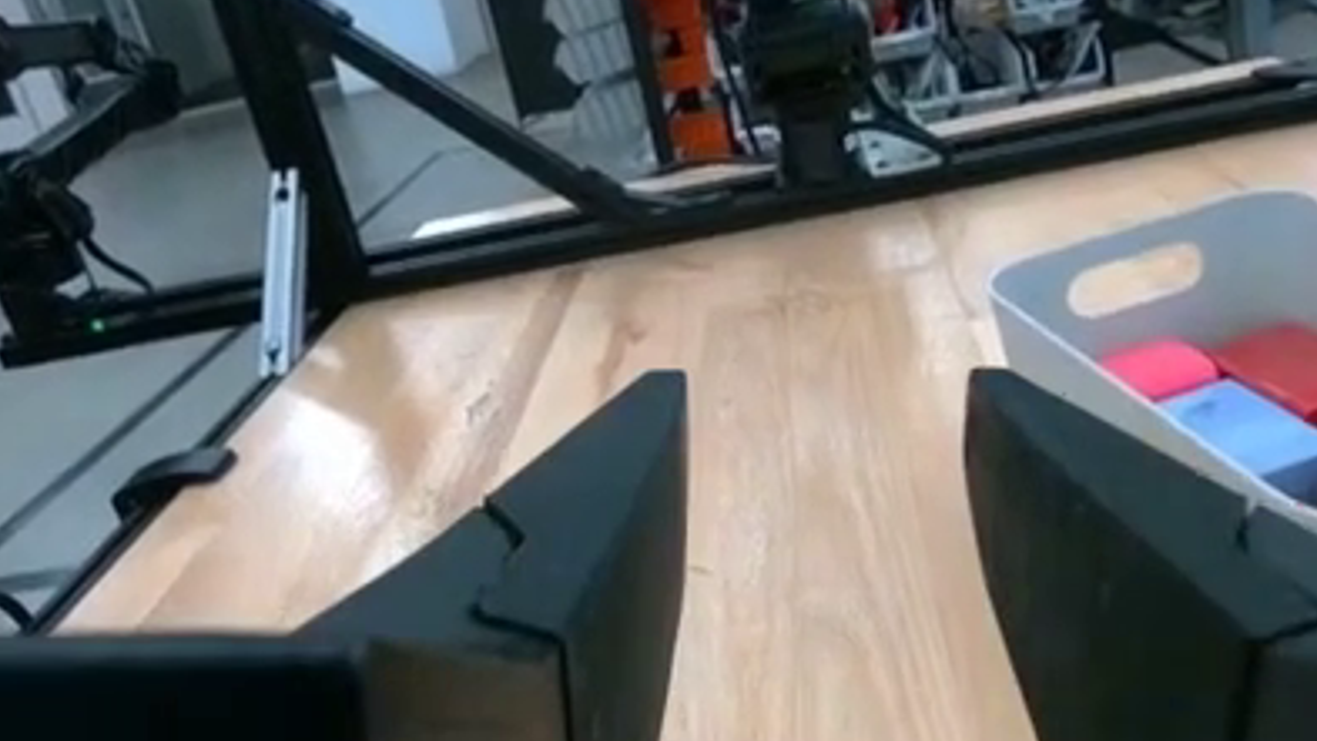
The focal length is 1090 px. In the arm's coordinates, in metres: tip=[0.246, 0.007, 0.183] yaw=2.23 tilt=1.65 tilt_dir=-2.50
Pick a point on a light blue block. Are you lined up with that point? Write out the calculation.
Light blue block: at (1251, 434)
Going straight down, the gripper lands: below the picture
Offset right in the picture ≈ 0.141 m
Offset up in the picture ≈ 0.232 m
Picture right, in the arm's axes = (cos(yaw), sin(yaw)) = (cos(2.23), sin(2.23)) = (-0.612, 0.790)
Picture up, in the arm's axes = (-sin(yaw), cos(yaw)) = (-0.790, -0.612)
Move = offset right × picture right + offset up × picture up = 0.141 × (-0.612, 0.790) + 0.232 × (-0.790, -0.612) = (-0.270, -0.031) m
Goal = tip + move = (0.246, 0.007) + (-0.270, -0.031) = (-0.024, -0.024) m
Length of the move = √((-0.270)² + (-0.031)²) = 0.272 m
Lined up (within 0.02 m)? 0.272 ≥ 0.02, so no
